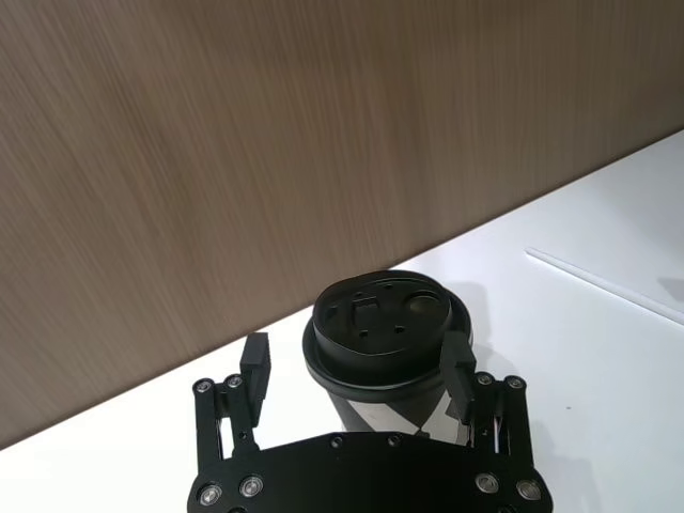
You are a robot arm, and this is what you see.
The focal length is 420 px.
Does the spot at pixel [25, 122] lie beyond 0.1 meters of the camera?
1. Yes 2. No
1
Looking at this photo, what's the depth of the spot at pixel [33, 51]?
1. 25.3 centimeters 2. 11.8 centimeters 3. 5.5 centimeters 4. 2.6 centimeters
1
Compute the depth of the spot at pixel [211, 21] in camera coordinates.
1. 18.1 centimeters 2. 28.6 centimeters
2
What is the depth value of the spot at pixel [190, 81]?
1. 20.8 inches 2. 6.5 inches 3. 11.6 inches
3
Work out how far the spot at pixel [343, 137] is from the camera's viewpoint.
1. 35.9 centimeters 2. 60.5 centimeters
1
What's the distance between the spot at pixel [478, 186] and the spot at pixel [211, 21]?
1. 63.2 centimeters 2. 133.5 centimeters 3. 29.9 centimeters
3
